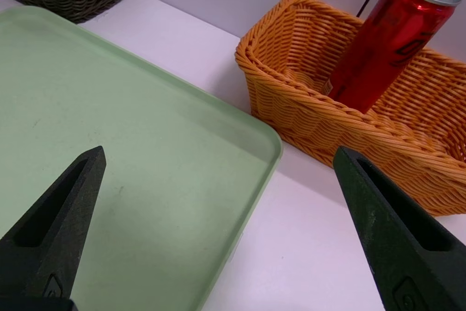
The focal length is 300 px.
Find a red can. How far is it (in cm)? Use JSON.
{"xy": [402, 24], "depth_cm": 25.0}
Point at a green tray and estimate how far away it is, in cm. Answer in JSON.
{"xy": [20, 93], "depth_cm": 31.1}
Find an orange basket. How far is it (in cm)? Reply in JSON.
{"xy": [400, 135], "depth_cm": 23.9}
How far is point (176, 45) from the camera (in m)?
0.416
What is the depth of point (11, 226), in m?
0.230
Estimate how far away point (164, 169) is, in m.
0.284
